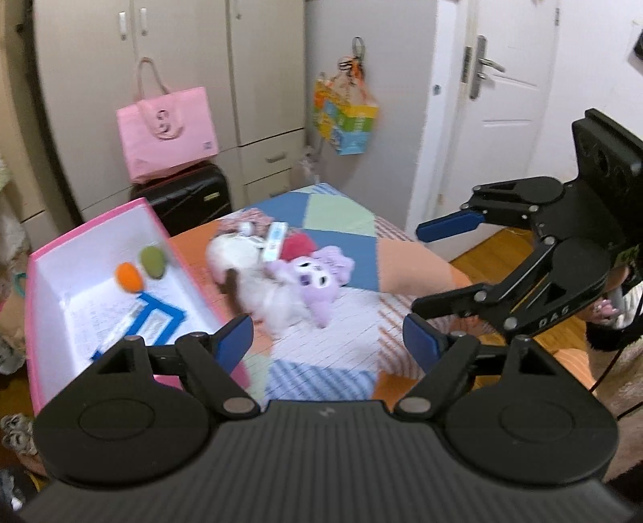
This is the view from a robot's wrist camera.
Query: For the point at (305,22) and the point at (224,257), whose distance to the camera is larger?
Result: the point at (305,22)
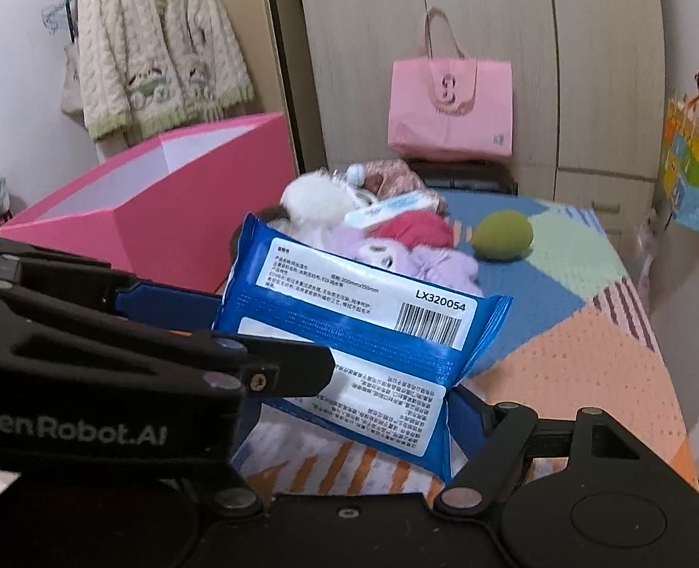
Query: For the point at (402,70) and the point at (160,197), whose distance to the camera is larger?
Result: the point at (402,70)
